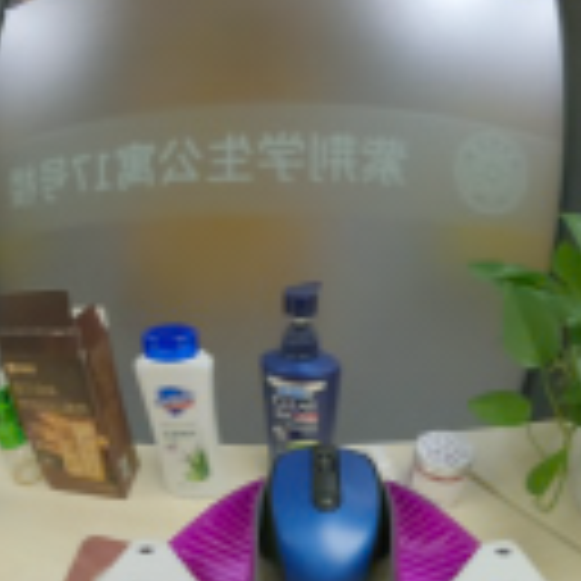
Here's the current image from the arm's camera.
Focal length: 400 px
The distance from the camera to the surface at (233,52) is 44.8 centimeters.
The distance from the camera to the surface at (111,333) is 56.5 centimeters.
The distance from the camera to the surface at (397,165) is 49.4 centimeters.
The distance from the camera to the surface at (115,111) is 46.7 centimeters.
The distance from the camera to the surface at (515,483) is 40.5 centimeters.
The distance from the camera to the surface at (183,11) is 42.6 centimeters.
